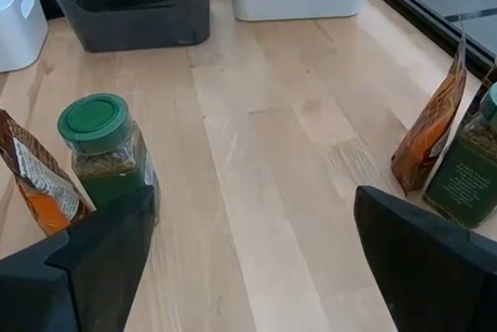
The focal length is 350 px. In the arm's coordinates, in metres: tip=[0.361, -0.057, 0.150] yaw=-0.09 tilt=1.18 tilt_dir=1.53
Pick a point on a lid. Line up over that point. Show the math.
Lid: pixel (94, 124)
Going straight down, the gripper lands: below the image
Offset right in the image: about -0.096 m
Offset up in the image: about 0.096 m
Image right, in the arm's axes = (cos(yaw), sin(yaw)) = (cos(-0.09), sin(-0.09)) = (0.996, -0.090)
Image up, in the arm's axes = (-sin(yaw), cos(yaw)) = (0.090, 0.996)
Move = offset right * image right + offset up * image up = -0.096 * (0.996, -0.090) + 0.096 * (0.090, 0.996) = (-0.087, 0.104) m
New position = tip + move = (0.361, -0.057) + (-0.087, 0.104) = (0.274, 0.047) m
Distance to move = sqrt((-0.087)^2 + 0.104^2) = 0.136 m
Lined up before moving (within 0.02 m)? 0.136 >= 0.02, so no
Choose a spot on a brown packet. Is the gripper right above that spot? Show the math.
Brown packet: pixel (416, 155)
Going straight down, the gripper lands: below the image
Offset right in the image: about 0.122 m
Offset up in the image: about 0.116 m
Image right, in the arm's axes = (cos(yaw), sin(yaw)) = (cos(-0.09), sin(-0.09)) = (0.996, -0.090)
Image up, in the arm's axes = (-sin(yaw), cos(yaw)) = (0.090, 0.996)
Move = offset right * image right + offset up * image up = 0.122 * (0.996, -0.090) + 0.116 * (0.090, 0.996) = (0.132, 0.105) m
New position = tip + move = (0.361, -0.057) + (0.132, 0.105) = (0.493, 0.048) m
Distance to move = sqrt(0.132^2 + 0.105^2) = 0.169 m
Lined up (within 0.02 m)? 0.169 >= 0.02, so no
